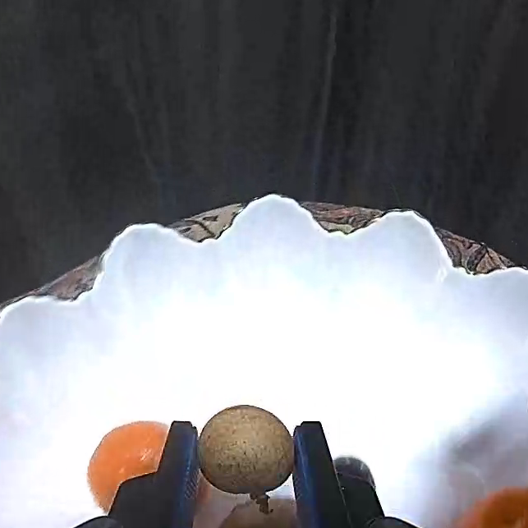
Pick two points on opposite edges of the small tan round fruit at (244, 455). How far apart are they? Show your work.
Real span ≈ 2.2 cm
Edge pixels: (225, 492), (267, 411)
Apparent span = √((267 − 225)² + (492 − 411)²) = 91 px
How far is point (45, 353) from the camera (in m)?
0.189
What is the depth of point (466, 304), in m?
0.213
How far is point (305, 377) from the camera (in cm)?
23.2
